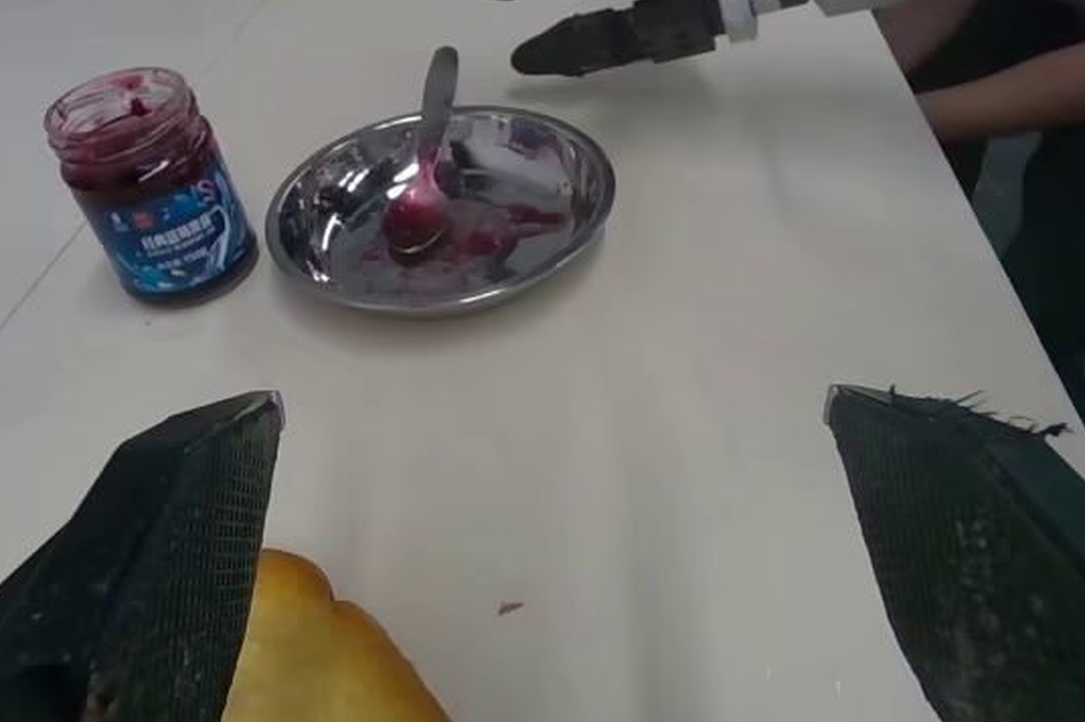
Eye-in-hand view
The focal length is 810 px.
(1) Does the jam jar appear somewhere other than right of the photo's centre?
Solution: yes
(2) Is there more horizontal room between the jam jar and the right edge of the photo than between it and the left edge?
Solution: yes
